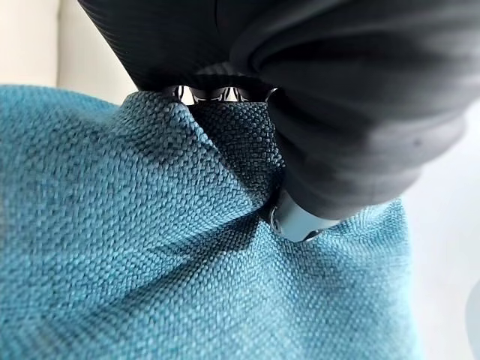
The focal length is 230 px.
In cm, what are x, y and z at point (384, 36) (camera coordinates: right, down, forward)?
(2.4, -2.6, 4.0)

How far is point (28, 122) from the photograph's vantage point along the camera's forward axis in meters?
0.07

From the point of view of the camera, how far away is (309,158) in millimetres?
66

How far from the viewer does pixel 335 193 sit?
69mm

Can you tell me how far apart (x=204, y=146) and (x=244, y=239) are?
0.04 metres

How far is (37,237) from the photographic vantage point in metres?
0.06

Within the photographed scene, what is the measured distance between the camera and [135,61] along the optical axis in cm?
7.1

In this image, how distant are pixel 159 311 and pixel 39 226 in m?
0.04

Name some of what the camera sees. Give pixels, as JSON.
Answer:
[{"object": "teal cushion", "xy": [149, 247]}]

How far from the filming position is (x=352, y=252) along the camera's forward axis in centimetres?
9.8

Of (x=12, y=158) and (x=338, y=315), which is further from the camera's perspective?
(x=338, y=315)

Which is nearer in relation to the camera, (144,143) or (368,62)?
(368,62)

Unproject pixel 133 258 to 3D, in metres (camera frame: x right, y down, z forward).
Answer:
(-0.035, 0.020, 0.073)

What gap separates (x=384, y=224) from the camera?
107mm

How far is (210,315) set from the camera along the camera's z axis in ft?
0.25

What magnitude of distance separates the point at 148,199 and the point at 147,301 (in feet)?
0.10

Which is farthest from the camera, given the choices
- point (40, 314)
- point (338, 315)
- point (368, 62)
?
point (338, 315)
